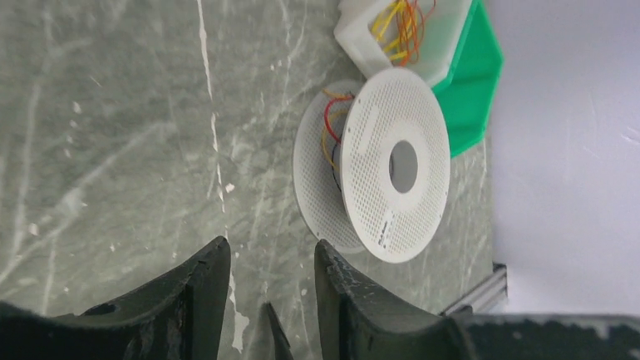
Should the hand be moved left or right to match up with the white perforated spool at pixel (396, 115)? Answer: right
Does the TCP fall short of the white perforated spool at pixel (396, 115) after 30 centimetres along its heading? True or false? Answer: false
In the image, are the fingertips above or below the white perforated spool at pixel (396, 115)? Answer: below
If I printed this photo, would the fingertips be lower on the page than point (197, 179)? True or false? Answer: true
